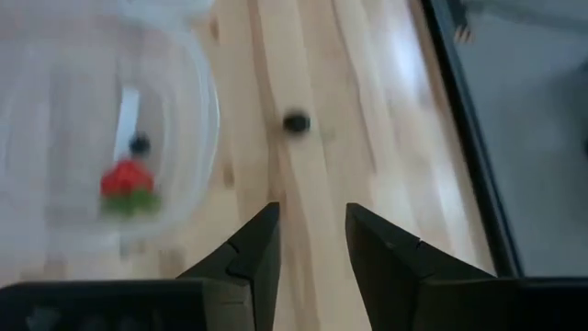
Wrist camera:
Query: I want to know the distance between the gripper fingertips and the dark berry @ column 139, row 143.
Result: 185 millimeters.
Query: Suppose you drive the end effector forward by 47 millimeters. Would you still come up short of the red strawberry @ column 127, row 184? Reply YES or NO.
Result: YES.
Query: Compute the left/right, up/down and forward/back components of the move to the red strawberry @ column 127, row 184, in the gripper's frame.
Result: 123 millimeters to the left, then 28 millimeters down, then 90 millimeters forward.
